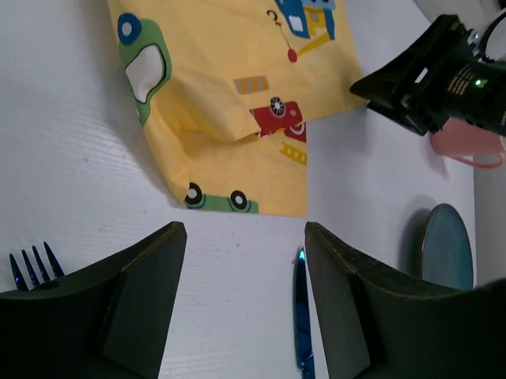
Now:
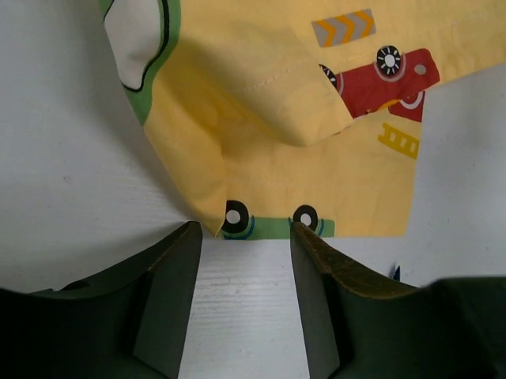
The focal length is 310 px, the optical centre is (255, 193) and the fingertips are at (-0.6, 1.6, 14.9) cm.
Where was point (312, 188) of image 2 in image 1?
[241, 179]
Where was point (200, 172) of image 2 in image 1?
[174, 158]
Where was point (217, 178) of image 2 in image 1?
[183, 165]
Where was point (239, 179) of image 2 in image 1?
[195, 169]
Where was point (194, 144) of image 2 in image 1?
[171, 141]
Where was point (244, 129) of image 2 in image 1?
[197, 138]
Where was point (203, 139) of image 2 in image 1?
[175, 140]
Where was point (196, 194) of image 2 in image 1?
[171, 171]
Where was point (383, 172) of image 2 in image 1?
[285, 173]
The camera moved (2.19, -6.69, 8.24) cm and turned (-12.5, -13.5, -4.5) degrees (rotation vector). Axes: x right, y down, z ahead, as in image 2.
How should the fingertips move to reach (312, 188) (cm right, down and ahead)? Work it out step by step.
Match in image 1: (241, 179)
Lens distortion: small
Without the rotation = (241, 179) rotated by (12.5, 13.5, 4.5) degrees = (320, 110)
Parallax in y = 110 - 188 = -78 px
Pixels from centre = 110 - 193 = -83 px
Depth = (focal length × move down - pixels from centre × move ahead) / parallax = (310 × (-6.69) - (-83) × 8.24) / (-78) = (-2073.9 - (-683.92)) / (-78) = -1389.98 / (-78) = 17.8 cm
Right of the camera = (x - centre x) × depth / focal length = (312 - 255) × 17.8 / 310 = 3.3 cm
Down from the camera = (y - centre y) × depth / focal length = (188 - 193) × 17.8 / 310 = -0.3 cm
Offset = (right, down, depth) - fingertips = (3.3, -0.3, 17.8) - (-0.6, 1.6, 14.9) = (3.9, -1.9, 2.9) cm
Is that point where the fingertips would close? no
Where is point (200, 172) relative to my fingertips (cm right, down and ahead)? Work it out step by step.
Match in image 1: (174, 158)
Lens distortion: small
Without the rotation = (174, 158) rotated by (12.5, 13.5, 4.5) degrees = (253, 85)
Parallax in y = 85 - 172 = -87 px
Pixels from centre = 85 - 193 = -108 px
Depth = (focal length × move down - pixels from centre × move ahead) / parallax = (310 × (-6.69) - (-108) × 8.24) / (-87) = (-2073.9 - (-889.92)) / (-87) = -1183.98 / (-87) = 13.6 cm
Right of the camera = (x - centre x) × depth / focal length = (200 - 255) × 13.6 / 310 = -2.4 cm
Down from the camera = (y - centre y) × depth / focal length = (172 - 193) × 13.6 / 310 = -0.9 cm
Offset = (right, down, depth) - fingertips = (-2.4, -0.9, 13.6) - (-0.6, 1.6, 14.9) = (-1.8, -2.5, -1.3) cm
Is that point where the fingertips would close? no
